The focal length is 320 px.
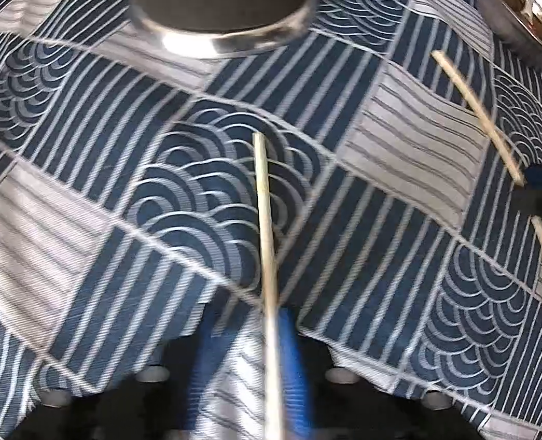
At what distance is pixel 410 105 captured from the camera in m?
0.174

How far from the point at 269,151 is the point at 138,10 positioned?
0.127m

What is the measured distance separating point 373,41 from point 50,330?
259mm

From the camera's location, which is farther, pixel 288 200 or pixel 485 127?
pixel 485 127

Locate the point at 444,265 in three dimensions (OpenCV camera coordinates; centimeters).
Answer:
(9.7, 2.4, 15.8)

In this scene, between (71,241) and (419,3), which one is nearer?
(71,241)

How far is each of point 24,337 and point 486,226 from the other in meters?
0.276

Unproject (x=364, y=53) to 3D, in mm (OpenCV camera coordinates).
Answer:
(62, -107, 178)

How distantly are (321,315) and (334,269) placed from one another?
0.023m

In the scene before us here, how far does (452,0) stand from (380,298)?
267 millimetres

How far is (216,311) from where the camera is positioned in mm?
140

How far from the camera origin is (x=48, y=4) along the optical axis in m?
0.167

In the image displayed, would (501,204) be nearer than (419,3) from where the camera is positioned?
Yes

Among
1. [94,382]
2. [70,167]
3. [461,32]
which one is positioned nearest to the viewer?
[94,382]

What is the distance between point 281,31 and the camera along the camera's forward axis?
0.556 feet

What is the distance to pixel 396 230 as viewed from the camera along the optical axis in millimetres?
158

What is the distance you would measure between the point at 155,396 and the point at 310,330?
9.2 centimetres

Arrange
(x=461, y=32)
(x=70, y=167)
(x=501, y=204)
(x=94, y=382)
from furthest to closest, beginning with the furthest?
(x=461, y=32) → (x=501, y=204) → (x=70, y=167) → (x=94, y=382)

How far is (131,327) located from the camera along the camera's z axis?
0.134 metres

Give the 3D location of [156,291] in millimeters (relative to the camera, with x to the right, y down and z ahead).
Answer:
(-53, 33, 139)

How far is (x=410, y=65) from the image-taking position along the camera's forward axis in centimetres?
18.0

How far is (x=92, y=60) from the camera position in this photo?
16.0 centimetres

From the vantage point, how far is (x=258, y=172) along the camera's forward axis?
0.152 m
